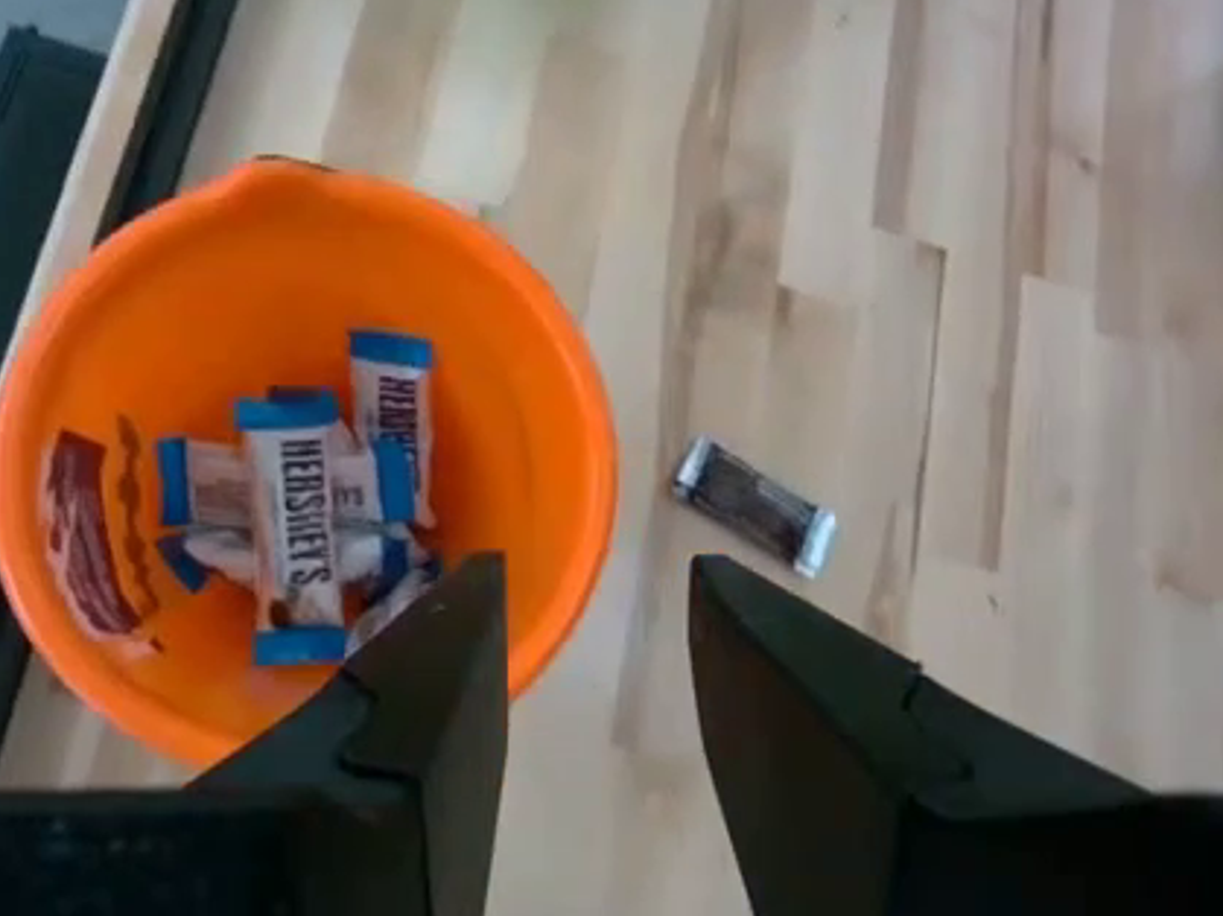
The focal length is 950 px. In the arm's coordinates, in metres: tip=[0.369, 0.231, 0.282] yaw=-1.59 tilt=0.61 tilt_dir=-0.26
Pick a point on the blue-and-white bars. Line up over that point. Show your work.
Blue-and-white bars: at (305, 494)
Spot straight below the gripper: (428, 642)
Error right in the image: about -0.048 m
Error up in the image: about 0.049 m
Image right, in the arm's axes = (cos(yaw), sin(yaw)) = (cos(-1.59), sin(-1.59)) = (-0.019, -1.000)
Image up, in the arm's axes = (-sin(yaw), cos(yaw)) = (1.000, -0.019)
Move = error right * image right + error up * image up = -0.048 * (-0.019, -1.000) + 0.049 * (1.000, -0.019) = (0.050, 0.047) m
Goal = tip + move = (0.369, 0.231) + (0.050, 0.047) = (0.419, 0.278) m
Length of the move = sqrt(0.050^2 + 0.047^2) = 0.069 m
Lined up already (within 0.02 m)? 0.069 >= 0.02, so no
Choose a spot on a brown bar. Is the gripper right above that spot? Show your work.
Brown bar: at (754, 503)
Spot straight below the gripper: (428, 642)
Error right in the image: about 0.144 m
Error up in the image: about 0.061 m
Image right, in the arm's axes = (cos(yaw), sin(yaw)) = (cos(-1.59), sin(-1.59)) = (-0.019, -1.000)
Image up, in the arm's axes = (-sin(yaw), cos(yaw)) = (1.000, -0.019)
Move = error right * image right + error up * image up = 0.144 * (-0.019, -1.000) + 0.061 * (1.000, -0.019) = (0.058, -0.145) m
Goal = tip + move = (0.369, 0.231) + (0.058, -0.145) = (0.427, 0.086) m
Length of the move = sqrt(0.058^2 + (-0.145)^2) = 0.156 m
Lined up (within 0.02 m)? 0.156 >= 0.02, so no
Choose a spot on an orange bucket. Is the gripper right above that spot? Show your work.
Orange bucket: at (553, 421)
Spot straight below the gripper: (428, 642)
Error right in the image: about 0.031 m
Error up in the image: about 0.067 m
Image right, in the arm's axes = (cos(yaw), sin(yaw)) = (cos(-1.59), sin(-1.59)) = (-0.019, -1.000)
Image up, in the arm's axes = (-sin(yaw), cos(yaw)) = (1.000, -0.019)
Move = error right * image right + error up * image up = 0.031 * (-0.019, -1.000) + 0.067 * (1.000, -0.019) = (0.066, -0.032) m
Goal = tip + move = (0.369, 0.231) + (0.066, -0.032) = (0.435, 0.199) m
Length of the move = sqrt(0.066^2 + (-0.032)^2) = 0.073 m
Lined up (within 0.02 m)? 0.073 >= 0.02, so no
